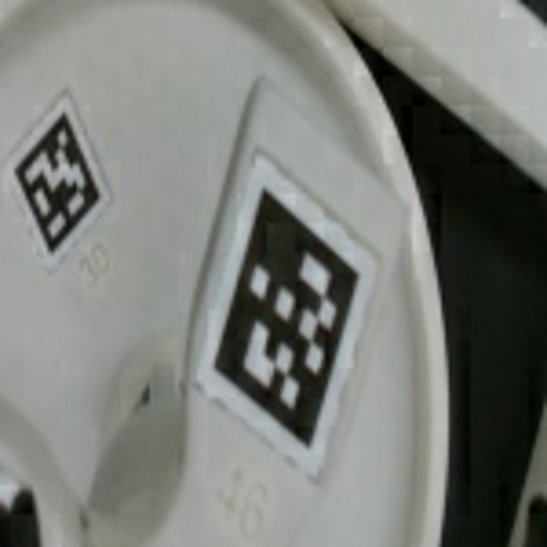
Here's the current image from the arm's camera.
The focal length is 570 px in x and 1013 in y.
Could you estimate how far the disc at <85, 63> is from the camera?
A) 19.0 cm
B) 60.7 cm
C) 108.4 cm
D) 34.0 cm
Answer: A) 19.0 cm
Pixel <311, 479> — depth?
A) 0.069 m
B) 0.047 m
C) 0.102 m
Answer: C) 0.102 m
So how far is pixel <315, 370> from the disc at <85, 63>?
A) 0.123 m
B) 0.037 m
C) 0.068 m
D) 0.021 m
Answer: A) 0.123 m
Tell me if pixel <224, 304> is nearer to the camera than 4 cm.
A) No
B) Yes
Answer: A) No
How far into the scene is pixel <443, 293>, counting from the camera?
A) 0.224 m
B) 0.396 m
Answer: A) 0.224 m
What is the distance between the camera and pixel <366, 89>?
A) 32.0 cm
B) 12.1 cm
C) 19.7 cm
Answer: C) 19.7 cm
